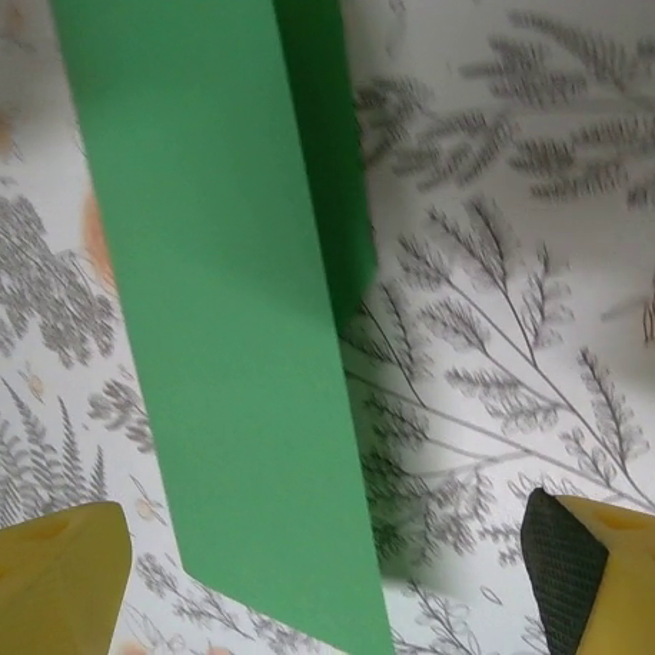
(1) Along the gripper's pointing direction, how far is the fingertip plane from the green paper @ <172, 53>, in centimetres?
Solution: 9 cm
(2) Checking alignment with the green paper @ <172, 53>: does the arm go left or right?
Solution: left
(3) The green paper @ <172, 53> - up or down from the tool axis in the wrist image?
Solution: up
